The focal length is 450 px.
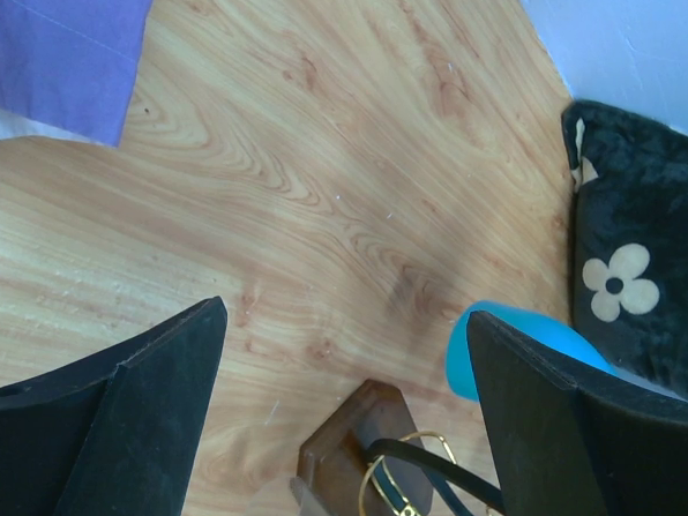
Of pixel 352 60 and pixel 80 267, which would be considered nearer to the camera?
pixel 80 267

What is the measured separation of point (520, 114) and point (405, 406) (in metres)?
0.362

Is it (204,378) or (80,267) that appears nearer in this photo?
(204,378)

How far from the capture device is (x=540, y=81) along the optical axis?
1.799ft

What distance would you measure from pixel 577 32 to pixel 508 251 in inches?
10.31

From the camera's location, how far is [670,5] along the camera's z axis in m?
0.431

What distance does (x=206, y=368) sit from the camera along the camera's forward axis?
0.431ft

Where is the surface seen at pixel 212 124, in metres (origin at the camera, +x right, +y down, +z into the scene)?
(-0.087, -0.089, 0.297)

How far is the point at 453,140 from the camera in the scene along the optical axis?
46.0 centimetres

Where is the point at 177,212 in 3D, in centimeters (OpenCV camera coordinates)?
(-10.8, -2.9, 29.2)

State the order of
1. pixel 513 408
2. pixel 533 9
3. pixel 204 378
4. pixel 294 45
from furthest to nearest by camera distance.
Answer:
pixel 533 9, pixel 294 45, pixel 204 378, pixel 513 408

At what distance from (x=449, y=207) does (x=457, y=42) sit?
0.163 m

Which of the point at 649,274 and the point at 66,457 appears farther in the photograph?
the point at 649,274

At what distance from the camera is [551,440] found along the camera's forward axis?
0.087m

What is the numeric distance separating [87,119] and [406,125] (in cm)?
26.8

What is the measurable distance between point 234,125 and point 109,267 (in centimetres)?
12.3

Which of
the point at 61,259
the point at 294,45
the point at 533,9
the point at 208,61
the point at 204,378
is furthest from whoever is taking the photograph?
the point at 533,9

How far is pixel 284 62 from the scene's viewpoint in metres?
0.324

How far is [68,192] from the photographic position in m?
0.251

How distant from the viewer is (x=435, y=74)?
1.400ft

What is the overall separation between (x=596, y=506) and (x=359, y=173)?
0.336 meters

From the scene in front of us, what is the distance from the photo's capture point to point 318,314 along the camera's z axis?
1.255 ft

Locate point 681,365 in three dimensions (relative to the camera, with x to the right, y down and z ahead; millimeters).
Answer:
(436, 139, 574)
